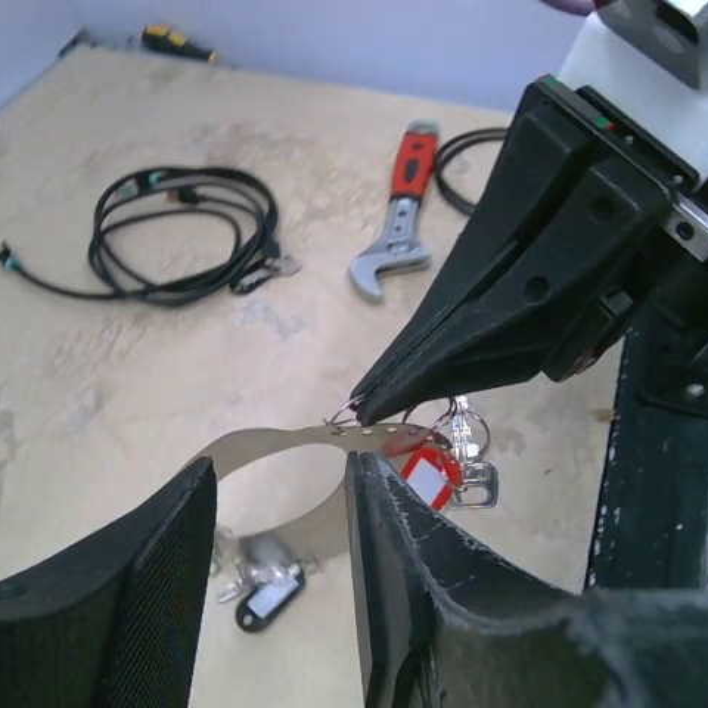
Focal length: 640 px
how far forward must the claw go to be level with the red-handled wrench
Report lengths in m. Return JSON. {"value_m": 0.336}
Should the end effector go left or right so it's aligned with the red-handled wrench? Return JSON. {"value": "right"}
